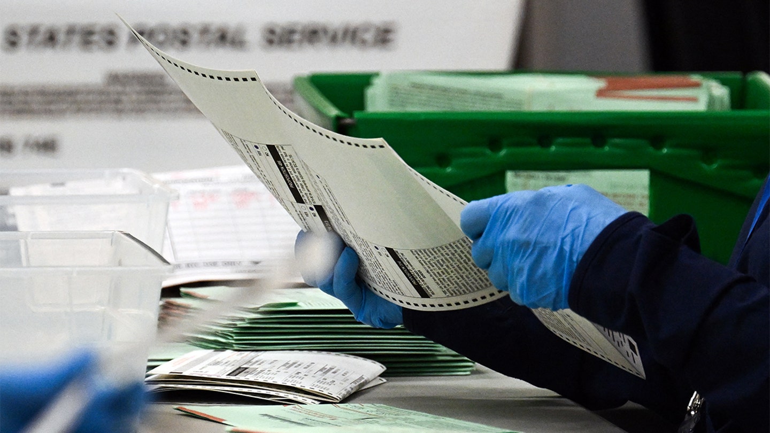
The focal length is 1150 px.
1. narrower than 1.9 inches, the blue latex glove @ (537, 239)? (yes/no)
No.
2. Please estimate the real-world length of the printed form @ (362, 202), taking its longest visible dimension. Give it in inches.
Approx. 16.8 inches.
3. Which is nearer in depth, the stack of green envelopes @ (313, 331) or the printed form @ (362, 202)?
The printed form.
